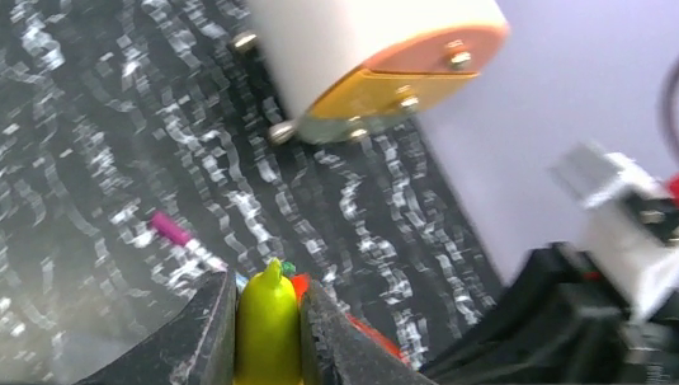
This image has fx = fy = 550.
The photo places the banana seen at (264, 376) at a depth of 126 mm.
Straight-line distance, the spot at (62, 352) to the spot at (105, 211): 130 mm.
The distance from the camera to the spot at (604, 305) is 264 mm.
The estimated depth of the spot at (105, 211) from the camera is 472 mm.
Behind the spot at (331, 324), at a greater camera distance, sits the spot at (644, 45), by 633 mm.
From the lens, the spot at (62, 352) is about 399 mm away.
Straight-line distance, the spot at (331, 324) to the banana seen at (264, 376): 33 mm.
